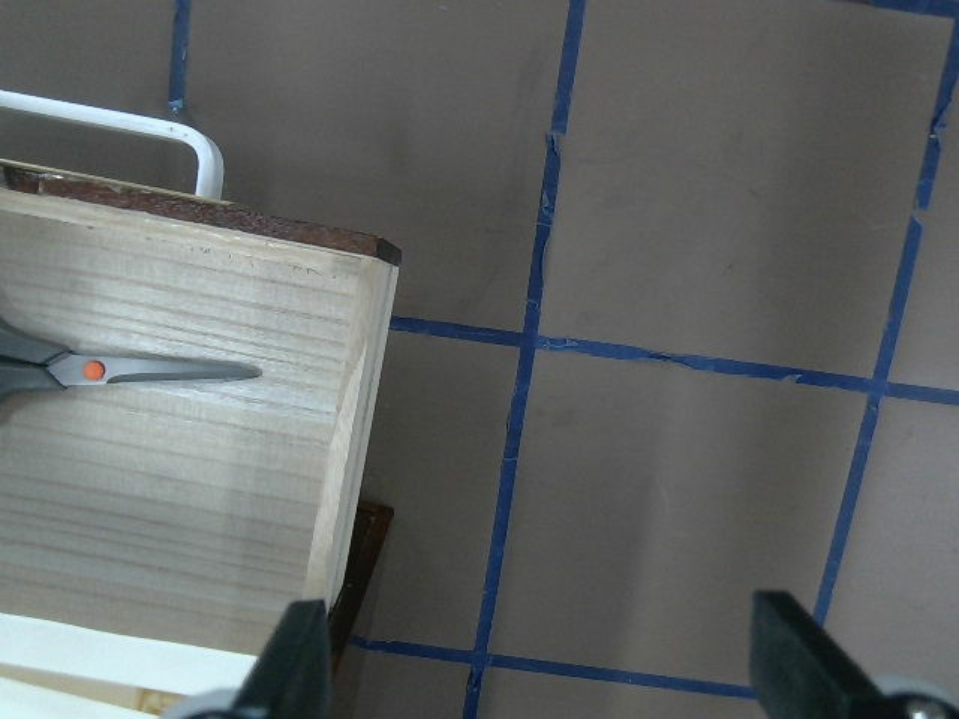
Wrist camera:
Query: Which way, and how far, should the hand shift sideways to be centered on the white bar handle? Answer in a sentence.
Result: Relative to the jaws, the side-to-side position of the white bar handle is 220 mm left.
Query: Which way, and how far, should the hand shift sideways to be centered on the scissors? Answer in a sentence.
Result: Relative to the jaws, the side-to-side position of the scissors is 236 mm left.
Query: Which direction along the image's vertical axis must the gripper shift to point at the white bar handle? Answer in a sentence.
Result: To line up on the white bar handle, the camera view shows the gripper should go up.
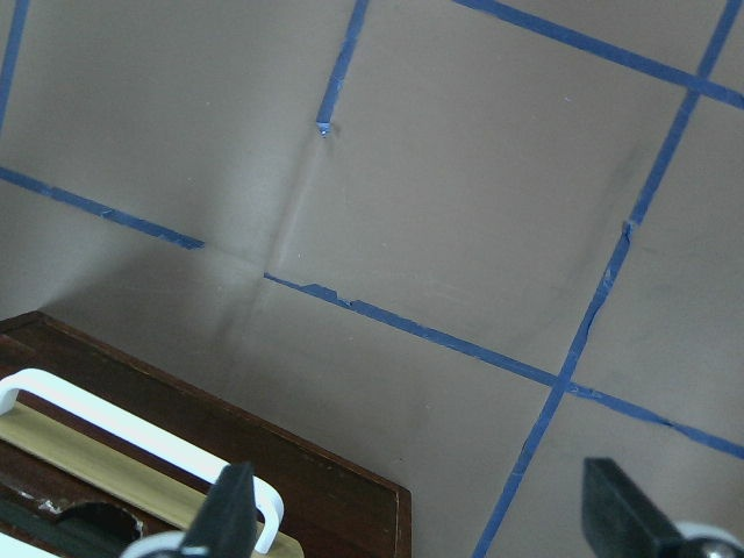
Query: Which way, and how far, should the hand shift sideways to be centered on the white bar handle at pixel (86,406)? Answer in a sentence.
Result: Relative to the jaws, the side-to-side position of the white bar handle at pixel (86,406) is 163 mm left.
